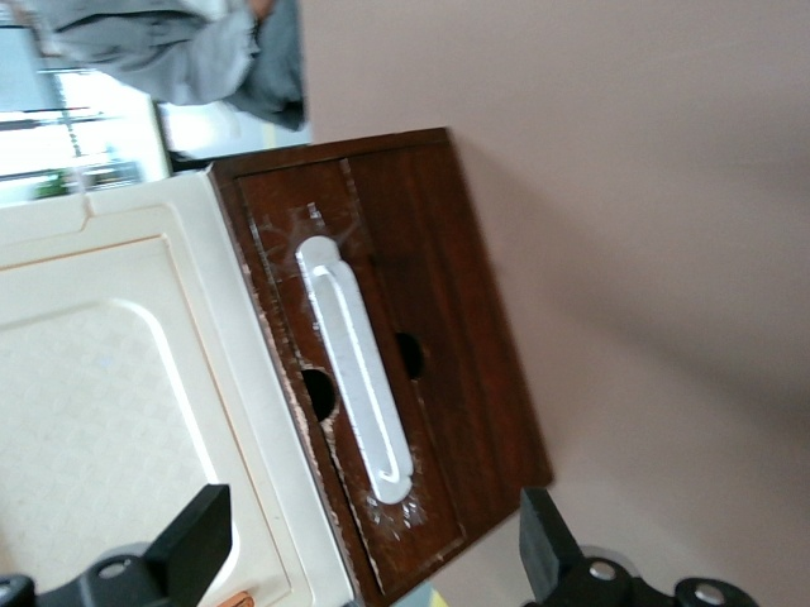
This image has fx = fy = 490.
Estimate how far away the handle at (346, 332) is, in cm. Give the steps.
Real span: about 21.4 cm
Edges: (315, 237), (401, 499)
Apparent span = sqrt((401 - 315)^2 + (499 - 237)^2) = 276 px
Distance = focal length * real span / apparent span = 490 * 21.4 / 276 = 38.0 cm
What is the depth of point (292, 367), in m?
0.350
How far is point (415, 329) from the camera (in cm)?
40.5
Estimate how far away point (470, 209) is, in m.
0.446
